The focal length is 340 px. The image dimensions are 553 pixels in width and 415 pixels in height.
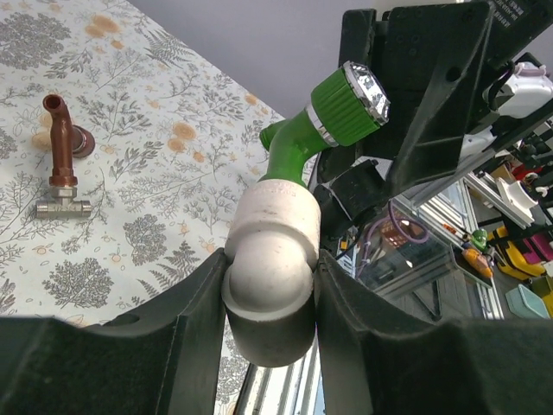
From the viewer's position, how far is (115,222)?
40.5 cm

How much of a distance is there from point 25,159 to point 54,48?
8.97 inches

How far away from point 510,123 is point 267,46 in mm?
492

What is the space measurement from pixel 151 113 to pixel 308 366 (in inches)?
17.70

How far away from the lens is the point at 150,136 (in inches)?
20.30

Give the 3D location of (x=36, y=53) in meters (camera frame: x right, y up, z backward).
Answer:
(-0.353, 0.231, -0.484)

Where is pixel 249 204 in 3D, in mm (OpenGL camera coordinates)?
(-11, 3, -131)

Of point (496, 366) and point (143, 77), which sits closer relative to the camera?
point (496, 366)

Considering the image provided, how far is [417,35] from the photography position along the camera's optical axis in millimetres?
210

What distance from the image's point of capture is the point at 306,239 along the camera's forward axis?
0.12 metres

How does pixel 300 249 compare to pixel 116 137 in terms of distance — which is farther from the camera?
pixel 116 137

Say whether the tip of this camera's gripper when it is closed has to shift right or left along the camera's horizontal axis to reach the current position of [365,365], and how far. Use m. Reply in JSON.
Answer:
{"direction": "right", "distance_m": 0.018}

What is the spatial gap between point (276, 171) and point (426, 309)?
81.94 inches

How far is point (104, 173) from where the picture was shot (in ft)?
1.43

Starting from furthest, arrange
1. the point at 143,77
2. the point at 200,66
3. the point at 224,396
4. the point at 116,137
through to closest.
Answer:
the point at 200,66, the point at 143,77, the point at 116,137, the point at 224,396

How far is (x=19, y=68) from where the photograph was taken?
1.486ft

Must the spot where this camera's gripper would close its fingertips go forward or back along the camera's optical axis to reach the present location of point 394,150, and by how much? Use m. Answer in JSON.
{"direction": "forward", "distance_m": 0.097}

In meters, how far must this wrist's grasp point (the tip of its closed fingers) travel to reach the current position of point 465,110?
0.15

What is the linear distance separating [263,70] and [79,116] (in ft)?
1.40

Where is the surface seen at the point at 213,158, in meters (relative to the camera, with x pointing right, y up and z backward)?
(-0.109, 0.090, -0.565)

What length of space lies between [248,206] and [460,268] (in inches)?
32.95

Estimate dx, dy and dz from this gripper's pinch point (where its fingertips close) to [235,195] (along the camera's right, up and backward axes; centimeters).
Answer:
(-6.6, 4.5, -39.3)

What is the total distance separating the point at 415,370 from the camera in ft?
0.14

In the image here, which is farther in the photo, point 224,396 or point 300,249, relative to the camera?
point 224,396

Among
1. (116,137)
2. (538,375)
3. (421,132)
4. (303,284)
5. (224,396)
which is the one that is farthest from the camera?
(116,137)

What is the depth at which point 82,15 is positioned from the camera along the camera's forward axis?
58.6 centimetres

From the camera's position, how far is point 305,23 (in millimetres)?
686
